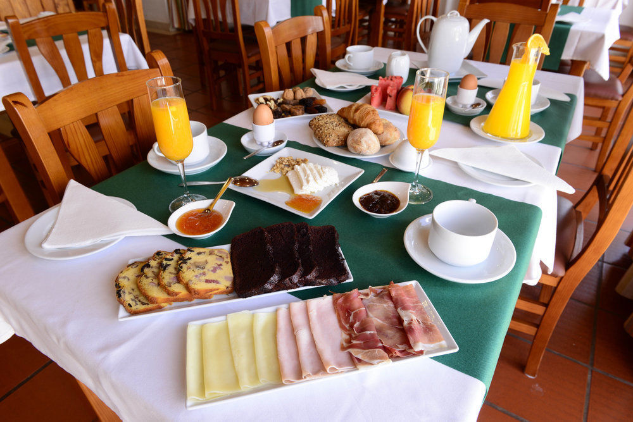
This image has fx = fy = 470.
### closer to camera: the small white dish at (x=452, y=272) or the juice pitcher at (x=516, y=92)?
small white dish

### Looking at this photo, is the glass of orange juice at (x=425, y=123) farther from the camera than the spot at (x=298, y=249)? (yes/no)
yes

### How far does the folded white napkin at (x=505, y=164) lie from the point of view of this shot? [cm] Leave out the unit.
83.2

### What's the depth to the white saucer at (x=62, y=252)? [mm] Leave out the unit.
659

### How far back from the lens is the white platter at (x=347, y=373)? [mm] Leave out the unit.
499

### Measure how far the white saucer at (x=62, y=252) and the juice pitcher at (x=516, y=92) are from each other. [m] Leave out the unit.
0.844

